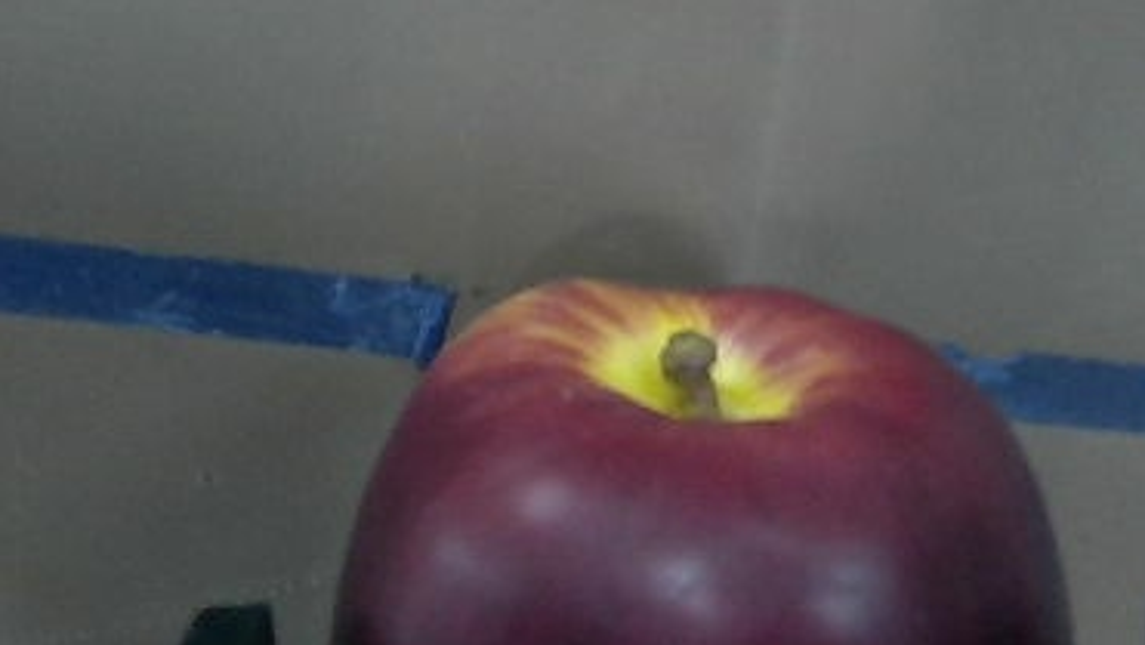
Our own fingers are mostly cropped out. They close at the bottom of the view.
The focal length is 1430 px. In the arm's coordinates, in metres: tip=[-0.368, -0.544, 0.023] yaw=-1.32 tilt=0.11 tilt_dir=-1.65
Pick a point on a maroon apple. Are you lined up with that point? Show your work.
Maroon apple: at (702, 572)
Where the gripper would land: (664, 518)
Offset right in the picture ≈ -0.006 m (as if seen from straight overhead; perspective puts the point's pixel right of the landing spot)
Offset up in the picture ≈ 0.024 m (as if seen from straight overhead; perspective puts the point's pixel below the landing spot)
Picture right, in the arm's axes = (cos(yaw), sin(yaw)) = (cos(-1.32), sin(-1.32)) = (0.248, -0.969)
Picture up, in the arm's axes = (-sin(yaw), cos(yaw)) = (0.969, 0.248)
Move = offset right × picture right + offset up × picture up = -0.006 × (0.248, -0.969) + 0.024 × (0.969, 0.248) = (0.022, 0.012) m
New position = tip + move = (-0.368, -0.544) + (0.022, 0.012) = (-0.346, -0.532) m
Length of the move = √(0.022² + 0.012²) = 0.025 m
Lined up (within 0.02 m)? 0.025 ≥ 0.02, so no
